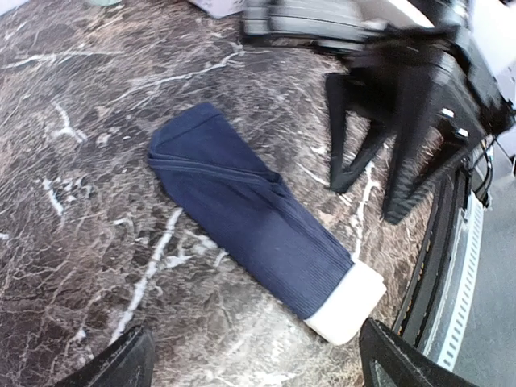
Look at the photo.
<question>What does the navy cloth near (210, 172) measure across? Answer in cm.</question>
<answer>7.8 cm</answer>
